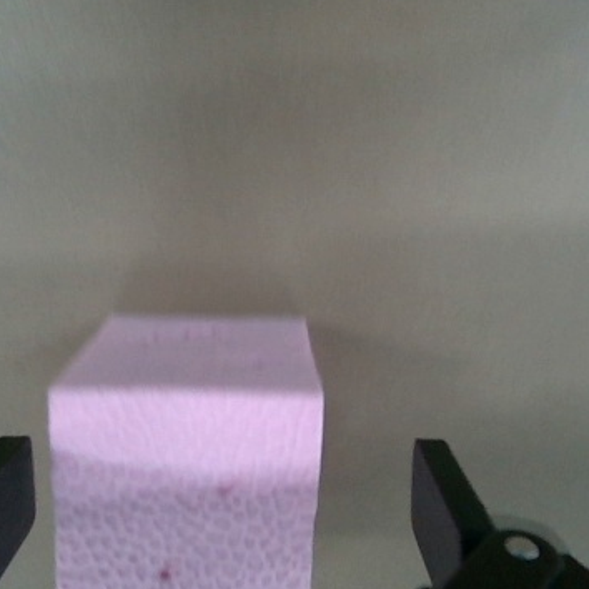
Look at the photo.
Query: How far is the pink foam cube at x=187, y=483 laterally from where the fingertips are, in centimetres?
Result: left: 0.5
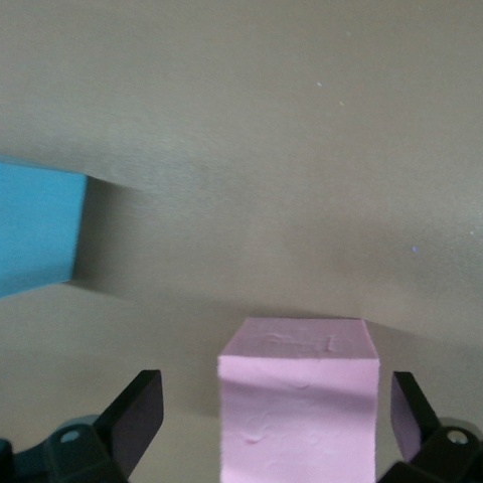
Query: How far is the pink block at x=298, y=401 laterally from where the fingertips are, in centimetres?
Result: right: 0.9
